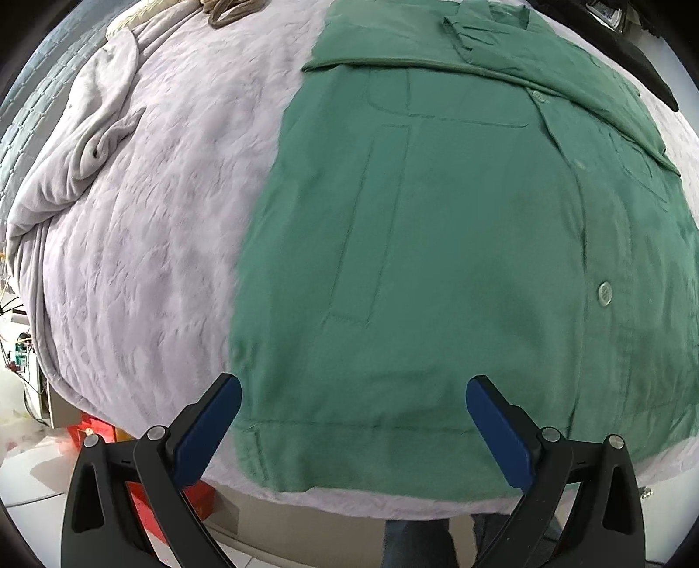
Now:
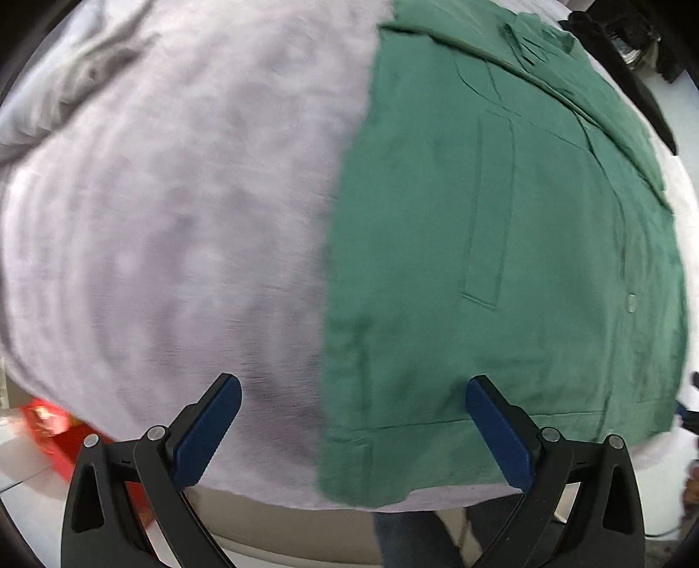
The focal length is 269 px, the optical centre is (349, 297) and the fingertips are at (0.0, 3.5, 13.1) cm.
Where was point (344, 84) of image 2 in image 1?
[268, 139]
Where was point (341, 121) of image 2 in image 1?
[256, 178]
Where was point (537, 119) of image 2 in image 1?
[456, 112]
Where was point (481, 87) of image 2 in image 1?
[388, 100]
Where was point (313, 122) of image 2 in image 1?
[237, 184]
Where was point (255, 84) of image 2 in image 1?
[201, 158]
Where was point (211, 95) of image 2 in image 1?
[175, 171]
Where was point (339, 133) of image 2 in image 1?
[252, 190]
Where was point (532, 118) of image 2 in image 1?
[448, 113]
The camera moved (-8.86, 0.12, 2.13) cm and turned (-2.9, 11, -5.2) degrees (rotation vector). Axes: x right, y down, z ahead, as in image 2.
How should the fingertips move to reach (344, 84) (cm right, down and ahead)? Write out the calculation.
In image 1: (268, 139)
Lens distortion: too large to triangulate
Depth by eye ≈ 14.3 cm
Right of the camera ≈ -0.4 cm
Down from the camera ≈ -14.8 cm
Offset = (right, down, depth) − fingertips = (-0.4, -14.8, 14.3) − (0.0, 3.5, 13.1) = (-0.4, -18.3, 1.2) cm
Between the fingers? no
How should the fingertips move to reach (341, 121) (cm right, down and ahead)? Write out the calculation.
In image 1: (256, 178)
Lens distortion: too large to triangulate
Depth by eye ≈ 13.8 cm
Right of the camera ≈ -0.5 cm
Down from the camera ≈ -10.7 cm
Offset = (right, down, depth) − fingertips = (-0.5, -10.7, 13.8) − (0.0, 3.5, 13.1) = (-0.5, -14.2, 0.7) cm
Between the fingers? no
